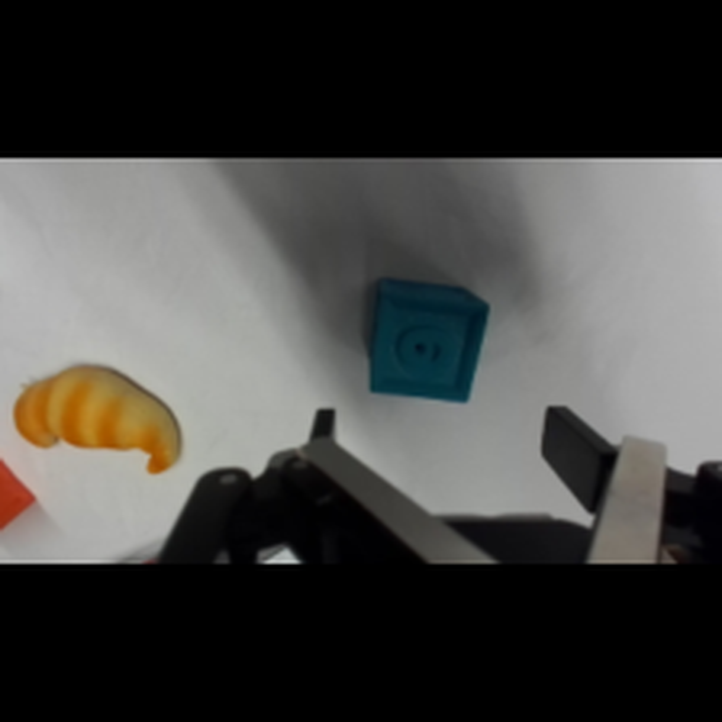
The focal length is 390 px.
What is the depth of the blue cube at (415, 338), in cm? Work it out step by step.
Actual span ≈ 5.3 cm
Opposite edges: (372, 334), (478, 346)
Span in pixels = √((478 - 372)² + (346 - 334)²) = 107 px
Depth = focal length × actual span / span in pixels = 390 × 5.3 / 107 = 19.3 cm
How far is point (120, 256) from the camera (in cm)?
23.8
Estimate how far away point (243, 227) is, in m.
0.231
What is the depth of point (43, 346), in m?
0.258
